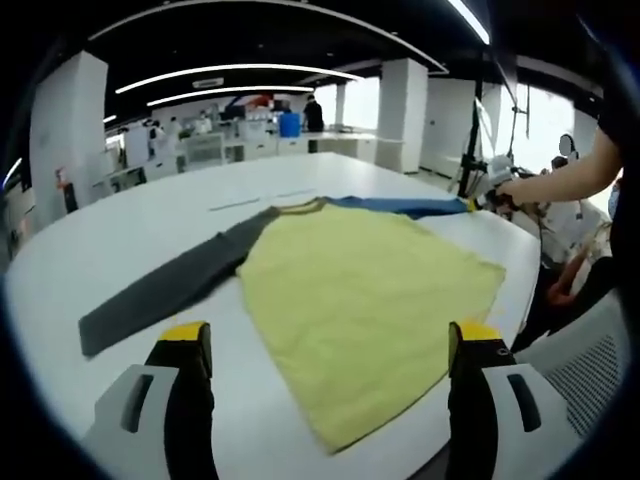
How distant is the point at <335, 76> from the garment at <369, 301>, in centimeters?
676.7 cm
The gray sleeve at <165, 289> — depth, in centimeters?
21.9 cm
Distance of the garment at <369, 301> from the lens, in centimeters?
24.1 cm
